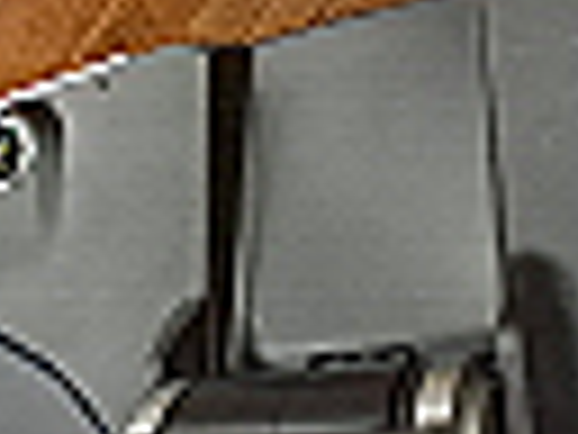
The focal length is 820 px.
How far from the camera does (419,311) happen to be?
45.4 cm

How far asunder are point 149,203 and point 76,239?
0.209ft

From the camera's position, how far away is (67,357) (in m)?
0.563

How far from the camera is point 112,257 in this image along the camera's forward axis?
21.94 inches

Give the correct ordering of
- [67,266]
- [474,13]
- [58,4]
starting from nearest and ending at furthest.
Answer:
[474,13]
[67,266]
[58,4]

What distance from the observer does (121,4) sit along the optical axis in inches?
37.24

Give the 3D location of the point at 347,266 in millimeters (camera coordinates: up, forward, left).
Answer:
(-30, 492, -36)

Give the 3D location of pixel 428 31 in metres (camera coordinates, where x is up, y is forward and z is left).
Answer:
(0.111, 0.484, -0.084)

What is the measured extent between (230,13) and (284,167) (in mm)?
386

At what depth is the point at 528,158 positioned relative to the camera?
41.5 cm

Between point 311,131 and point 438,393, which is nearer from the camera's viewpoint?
point 438,393

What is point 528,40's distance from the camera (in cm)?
42.7

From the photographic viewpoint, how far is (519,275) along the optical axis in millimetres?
409

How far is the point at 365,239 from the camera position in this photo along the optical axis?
489mm

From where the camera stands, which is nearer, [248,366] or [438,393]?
[438,393]

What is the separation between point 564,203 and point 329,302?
156mm

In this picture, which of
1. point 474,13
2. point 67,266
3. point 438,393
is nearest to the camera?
point 438,393

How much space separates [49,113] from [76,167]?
0.051 metres

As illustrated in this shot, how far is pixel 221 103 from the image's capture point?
0.548 meters

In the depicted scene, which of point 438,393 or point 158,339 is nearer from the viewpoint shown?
point 438,393

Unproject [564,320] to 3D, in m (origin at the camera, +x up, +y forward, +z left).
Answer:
(-0.051, 0.393, -0.136)

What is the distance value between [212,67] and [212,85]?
0.013m

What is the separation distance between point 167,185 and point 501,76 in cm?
23.1
